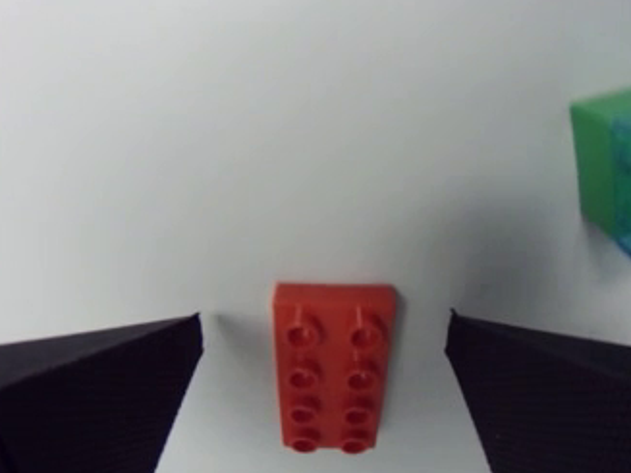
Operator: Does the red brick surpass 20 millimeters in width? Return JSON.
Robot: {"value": true}
